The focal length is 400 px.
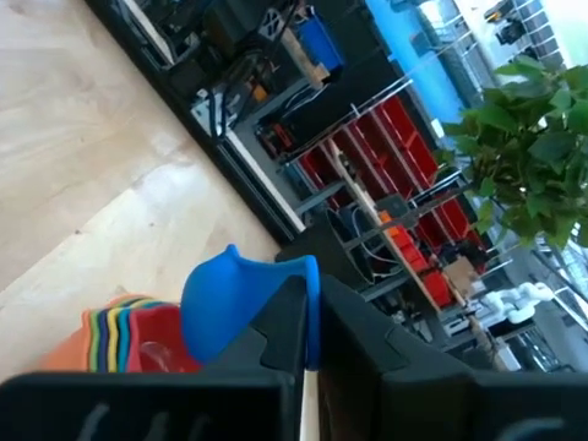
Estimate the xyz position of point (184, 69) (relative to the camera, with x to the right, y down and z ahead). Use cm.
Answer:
(-14.2, -19.5, 50.2)

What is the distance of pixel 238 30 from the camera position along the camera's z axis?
0.464m

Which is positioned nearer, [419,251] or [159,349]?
[159,349]

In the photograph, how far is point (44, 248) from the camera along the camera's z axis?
0.229m

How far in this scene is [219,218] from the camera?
46.8 cm

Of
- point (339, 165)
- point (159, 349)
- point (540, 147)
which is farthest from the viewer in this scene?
point (339, 165)

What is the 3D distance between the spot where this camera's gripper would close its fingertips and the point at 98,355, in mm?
102

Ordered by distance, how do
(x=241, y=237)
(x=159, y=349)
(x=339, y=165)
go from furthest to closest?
(x=339, y=165)
(x=241, y=237)
(x=159, y=349)

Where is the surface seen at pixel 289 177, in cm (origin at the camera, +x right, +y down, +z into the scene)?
(-4.8, -40.5, 371.3)

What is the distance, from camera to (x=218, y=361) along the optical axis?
6.0 centimetres

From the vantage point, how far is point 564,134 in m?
0.381

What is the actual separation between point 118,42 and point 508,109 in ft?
1.499

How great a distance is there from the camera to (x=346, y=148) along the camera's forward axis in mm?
3722

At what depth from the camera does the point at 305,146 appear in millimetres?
3698

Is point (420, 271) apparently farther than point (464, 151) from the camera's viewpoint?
Yes

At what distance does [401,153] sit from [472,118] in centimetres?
346.7

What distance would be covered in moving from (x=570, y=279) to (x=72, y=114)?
195.89 inches

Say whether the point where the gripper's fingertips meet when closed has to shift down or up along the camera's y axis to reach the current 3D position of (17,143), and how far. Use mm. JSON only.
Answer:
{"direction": "up", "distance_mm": 71}

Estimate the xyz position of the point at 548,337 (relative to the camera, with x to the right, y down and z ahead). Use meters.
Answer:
(2.528, 1.169, 4.071)

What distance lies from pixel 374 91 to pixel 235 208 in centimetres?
343.3

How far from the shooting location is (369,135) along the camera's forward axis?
3.720 meters

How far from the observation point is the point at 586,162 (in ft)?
1.252

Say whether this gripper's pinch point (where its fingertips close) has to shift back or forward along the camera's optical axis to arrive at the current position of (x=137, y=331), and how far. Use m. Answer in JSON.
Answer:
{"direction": "forward", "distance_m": 0.057}

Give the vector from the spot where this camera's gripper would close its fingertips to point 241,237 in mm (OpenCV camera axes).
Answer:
(-70, 2, 387)

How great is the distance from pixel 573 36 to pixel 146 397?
163.68 inches

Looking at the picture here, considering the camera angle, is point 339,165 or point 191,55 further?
point 339,165

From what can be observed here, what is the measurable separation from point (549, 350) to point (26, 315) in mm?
4848
